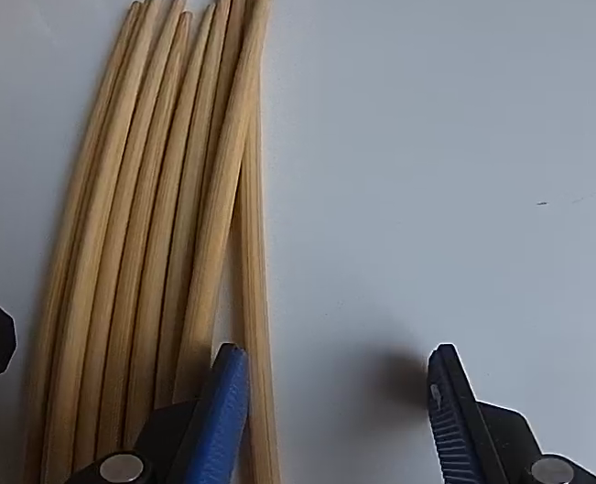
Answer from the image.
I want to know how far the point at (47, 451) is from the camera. 128mm
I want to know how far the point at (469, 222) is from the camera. 142mm
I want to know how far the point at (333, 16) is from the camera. 186mm
